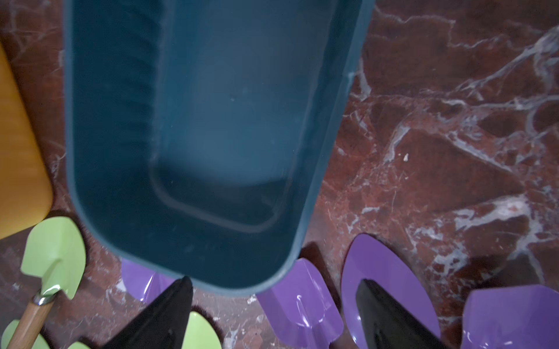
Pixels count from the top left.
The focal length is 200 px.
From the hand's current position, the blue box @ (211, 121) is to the left.
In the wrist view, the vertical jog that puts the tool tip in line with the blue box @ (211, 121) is 50 millimeters up.
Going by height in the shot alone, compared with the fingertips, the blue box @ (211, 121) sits higher.
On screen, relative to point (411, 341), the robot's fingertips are higher.
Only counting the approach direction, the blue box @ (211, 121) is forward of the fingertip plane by 115 millimeters.
